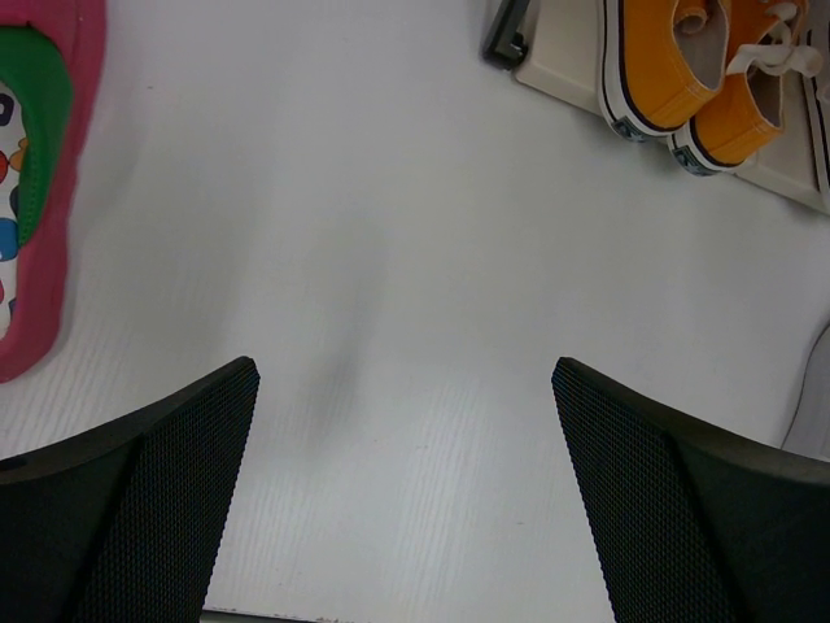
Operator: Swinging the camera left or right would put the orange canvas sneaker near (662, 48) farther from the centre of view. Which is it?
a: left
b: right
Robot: a
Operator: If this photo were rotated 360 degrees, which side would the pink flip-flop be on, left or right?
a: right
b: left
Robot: b
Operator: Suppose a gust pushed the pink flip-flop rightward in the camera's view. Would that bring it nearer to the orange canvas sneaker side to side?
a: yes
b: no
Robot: a
